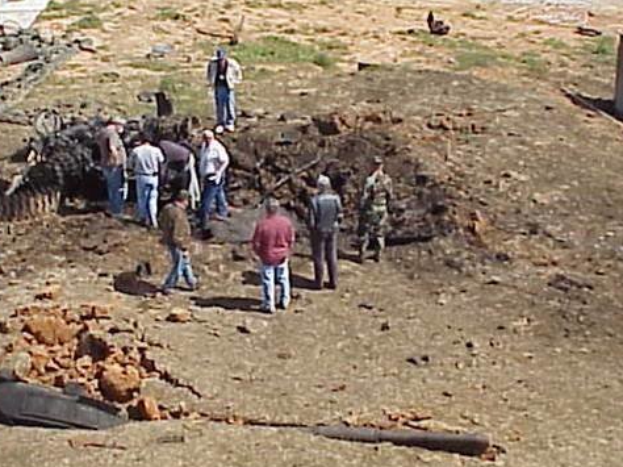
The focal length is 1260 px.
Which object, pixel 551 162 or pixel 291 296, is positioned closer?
pixel 291 296

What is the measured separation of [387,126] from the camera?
22.1m

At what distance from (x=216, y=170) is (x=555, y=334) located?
562cm

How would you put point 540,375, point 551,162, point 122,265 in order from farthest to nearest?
1. point 551,162
2. point 122,265
3. point 540,375

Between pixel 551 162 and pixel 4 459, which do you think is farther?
pixel 551 162

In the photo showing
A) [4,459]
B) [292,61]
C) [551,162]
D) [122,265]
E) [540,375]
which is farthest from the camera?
[292,61]

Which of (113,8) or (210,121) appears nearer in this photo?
(210,121)

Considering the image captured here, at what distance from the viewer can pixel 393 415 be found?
1383 cm

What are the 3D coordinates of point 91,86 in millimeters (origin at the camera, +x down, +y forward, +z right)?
(-2965, 25233, -4434)

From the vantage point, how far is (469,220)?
1882 centimetres

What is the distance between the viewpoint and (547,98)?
24.9 meters

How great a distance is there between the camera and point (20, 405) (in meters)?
13.0

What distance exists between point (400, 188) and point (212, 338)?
5.43 metres

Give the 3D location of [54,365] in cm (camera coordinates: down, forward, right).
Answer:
(153, 1447, -298)

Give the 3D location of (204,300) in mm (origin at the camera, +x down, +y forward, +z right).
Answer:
(896, 16776, -1432)

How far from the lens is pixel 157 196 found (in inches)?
755

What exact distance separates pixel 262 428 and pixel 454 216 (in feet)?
21.6

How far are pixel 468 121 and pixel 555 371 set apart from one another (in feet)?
28.3

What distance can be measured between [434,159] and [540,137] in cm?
257

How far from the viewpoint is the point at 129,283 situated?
1708cm

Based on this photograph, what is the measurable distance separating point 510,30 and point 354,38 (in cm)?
406

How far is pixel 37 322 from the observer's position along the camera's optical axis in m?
15.2

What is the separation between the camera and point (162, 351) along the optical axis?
14901 mm
